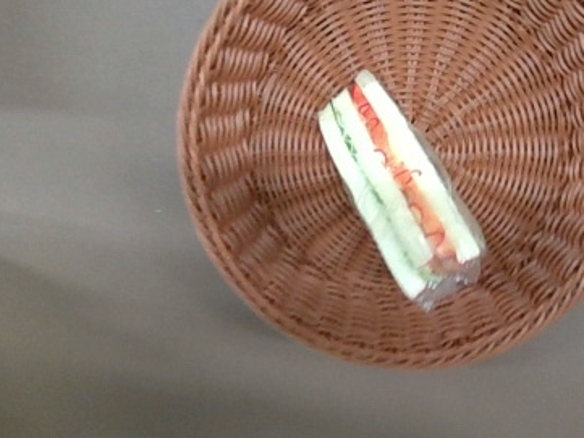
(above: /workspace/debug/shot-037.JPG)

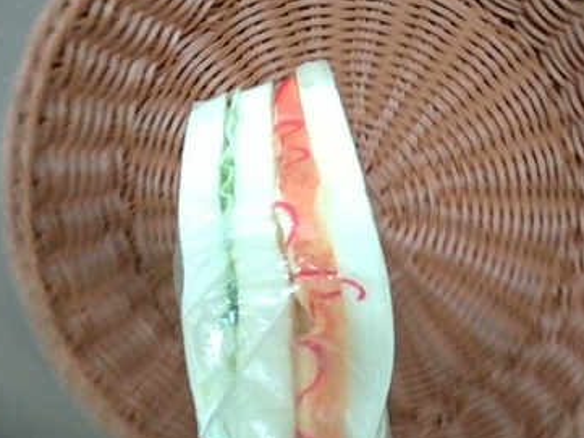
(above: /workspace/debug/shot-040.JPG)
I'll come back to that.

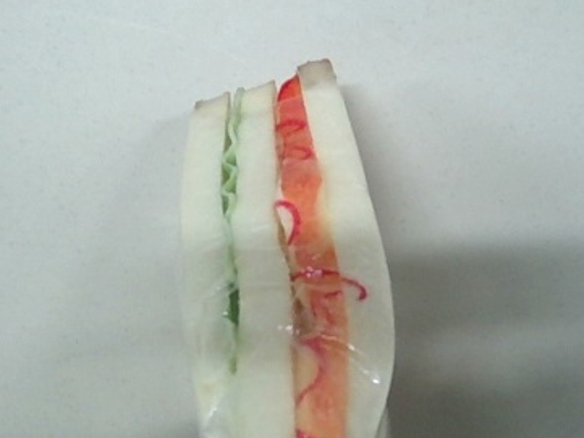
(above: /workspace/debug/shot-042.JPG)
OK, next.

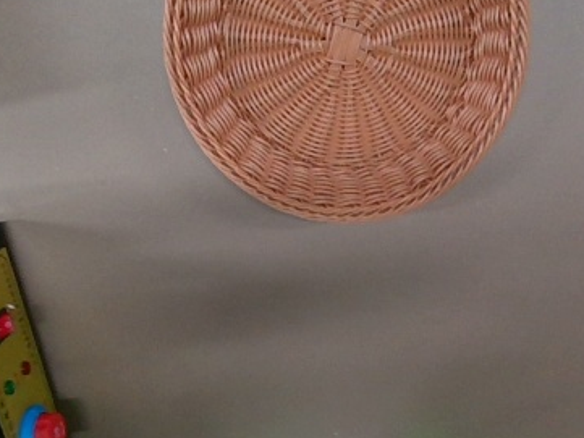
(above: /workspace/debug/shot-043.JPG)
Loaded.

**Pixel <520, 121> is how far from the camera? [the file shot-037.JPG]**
roughly 16.3 inches

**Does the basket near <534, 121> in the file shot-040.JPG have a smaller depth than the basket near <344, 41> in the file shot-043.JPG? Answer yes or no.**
yes

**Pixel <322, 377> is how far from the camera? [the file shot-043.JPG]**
roughly 26.3 inches

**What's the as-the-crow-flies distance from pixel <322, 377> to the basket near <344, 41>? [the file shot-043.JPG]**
roughly 13.6 inches

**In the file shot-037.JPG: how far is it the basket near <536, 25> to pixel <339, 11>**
roughly 5.0 inches

